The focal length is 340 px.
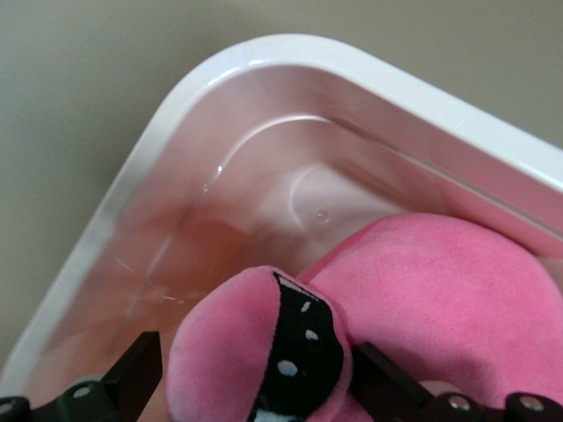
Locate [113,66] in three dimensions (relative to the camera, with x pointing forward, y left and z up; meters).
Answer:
(0.300, 0.151, 0.130)

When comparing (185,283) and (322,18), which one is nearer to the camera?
(185,283)

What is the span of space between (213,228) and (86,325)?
8.3 cm

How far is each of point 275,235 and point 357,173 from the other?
7.6cm

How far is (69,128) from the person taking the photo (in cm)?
30.7

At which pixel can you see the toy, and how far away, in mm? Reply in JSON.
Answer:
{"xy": [440, 290], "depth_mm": 147}

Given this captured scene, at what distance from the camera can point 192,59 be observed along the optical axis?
28.5 cm

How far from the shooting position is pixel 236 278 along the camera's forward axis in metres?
0.143

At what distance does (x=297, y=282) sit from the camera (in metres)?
0.148

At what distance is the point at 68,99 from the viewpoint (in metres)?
0.309

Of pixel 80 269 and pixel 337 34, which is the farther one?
pixel 337 34

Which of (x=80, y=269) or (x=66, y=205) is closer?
(x=80, y=269)

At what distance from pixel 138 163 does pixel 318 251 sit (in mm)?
154

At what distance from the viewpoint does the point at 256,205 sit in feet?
0.809

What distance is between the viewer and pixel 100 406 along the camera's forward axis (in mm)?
94

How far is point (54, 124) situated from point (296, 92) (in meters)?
0.277

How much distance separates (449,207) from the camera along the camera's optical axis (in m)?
0.182

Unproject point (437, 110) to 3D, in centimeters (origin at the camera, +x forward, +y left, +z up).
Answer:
(10.9, -5.0, 3.3)
